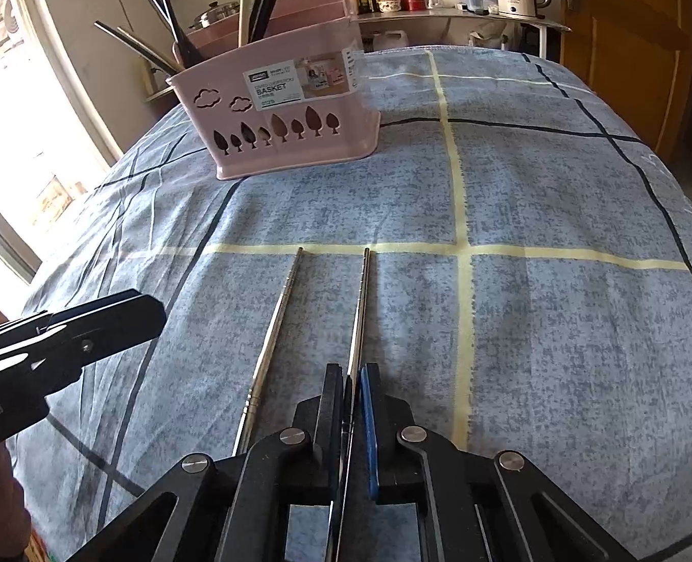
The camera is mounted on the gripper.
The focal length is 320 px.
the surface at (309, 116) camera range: 0.209 m.
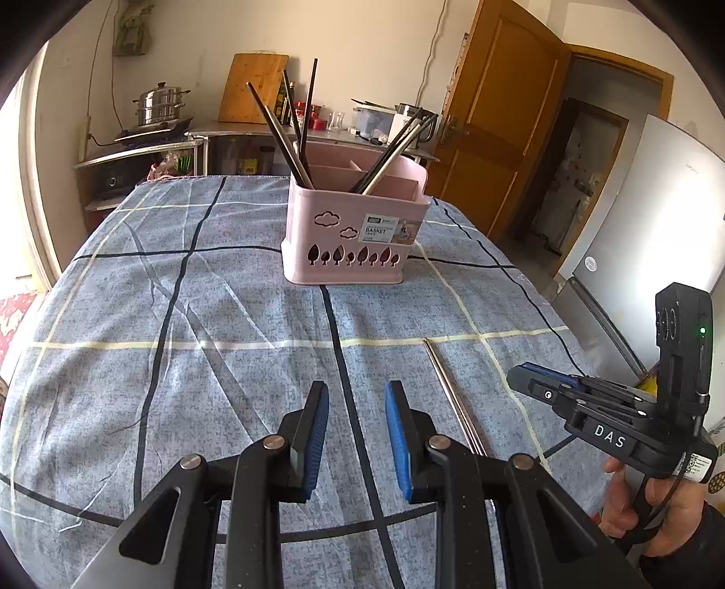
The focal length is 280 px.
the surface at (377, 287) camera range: 0.328 m.
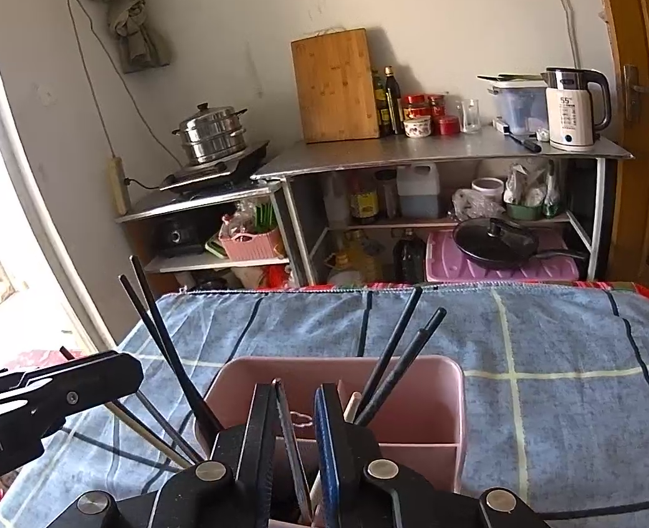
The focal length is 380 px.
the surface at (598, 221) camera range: 0.975 m.
